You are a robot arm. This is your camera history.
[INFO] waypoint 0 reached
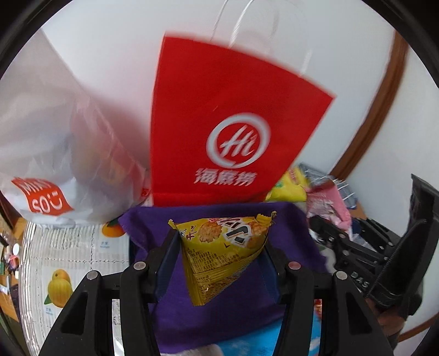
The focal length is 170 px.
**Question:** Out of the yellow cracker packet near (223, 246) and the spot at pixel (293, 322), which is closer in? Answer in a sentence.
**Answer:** Between the yellow cracker packet near (223, 246) and the spot at pixel (293, 322), the one closer to the camera is the spot at pixel (293, 322).

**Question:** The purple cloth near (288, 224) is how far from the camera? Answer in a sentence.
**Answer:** By my estimate, the purple cloth near (288, 224) is 33.3 centimeters from the camera.

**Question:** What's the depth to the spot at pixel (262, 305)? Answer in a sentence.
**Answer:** In camera coordinates, the spot at pixel (262, 305) has a depth of 21.5 centimeters.

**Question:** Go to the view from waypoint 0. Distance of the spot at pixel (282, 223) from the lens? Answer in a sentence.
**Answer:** The range from the camera to the spot at pixel (282, 223) is 33.6 centimeters.

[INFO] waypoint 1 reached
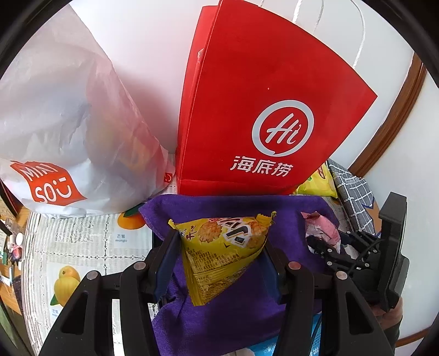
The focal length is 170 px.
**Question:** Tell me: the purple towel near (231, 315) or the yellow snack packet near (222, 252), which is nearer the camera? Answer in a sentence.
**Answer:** Checking the purple towel near (231, 315) against the yellow snack packet near (222, 252), the one with less depth is the yellow snack packet.

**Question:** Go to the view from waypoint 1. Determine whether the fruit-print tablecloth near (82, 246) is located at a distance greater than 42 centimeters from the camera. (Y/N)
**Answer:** N.

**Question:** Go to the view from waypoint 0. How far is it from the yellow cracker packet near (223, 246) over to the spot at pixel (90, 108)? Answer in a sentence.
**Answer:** From the yellow cracker packet near (223, 246) to the spot at pixel (90, 108) it is 20.9 centimeters.

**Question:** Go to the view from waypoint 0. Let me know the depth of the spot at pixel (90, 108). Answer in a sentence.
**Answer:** The camera's distance to the spot at pixel (90, 108) comes out to 14.2 centimeters.

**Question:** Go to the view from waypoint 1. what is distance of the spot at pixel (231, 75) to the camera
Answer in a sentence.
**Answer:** The spot at pixel (231, 75) sits 12.0 centimeters from the camera.

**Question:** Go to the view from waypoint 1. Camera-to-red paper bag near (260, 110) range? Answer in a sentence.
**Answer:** The distance between the lens and the red paper bag near (260, 110) is 15.3 centimeters.

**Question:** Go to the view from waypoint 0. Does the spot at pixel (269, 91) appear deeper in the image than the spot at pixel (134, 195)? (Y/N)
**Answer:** N.

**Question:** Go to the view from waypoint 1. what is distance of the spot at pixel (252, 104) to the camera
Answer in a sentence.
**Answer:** The depth of the spot at pixel (252, 104) is 14.7 centimeters.

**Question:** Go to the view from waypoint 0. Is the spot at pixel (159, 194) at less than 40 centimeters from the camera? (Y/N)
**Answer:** Y.

